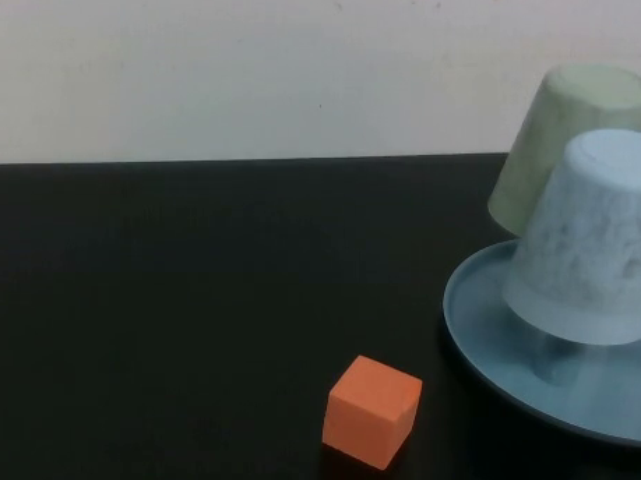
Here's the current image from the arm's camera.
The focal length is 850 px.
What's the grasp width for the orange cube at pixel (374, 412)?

Close to 4.8 centimetres.

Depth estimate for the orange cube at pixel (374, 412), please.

Maybe 42.4 centimetres.

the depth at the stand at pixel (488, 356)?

Maybe 50.3 centimetres.

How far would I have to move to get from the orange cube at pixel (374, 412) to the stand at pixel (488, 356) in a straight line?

The distance is about 11.7 centimetres.

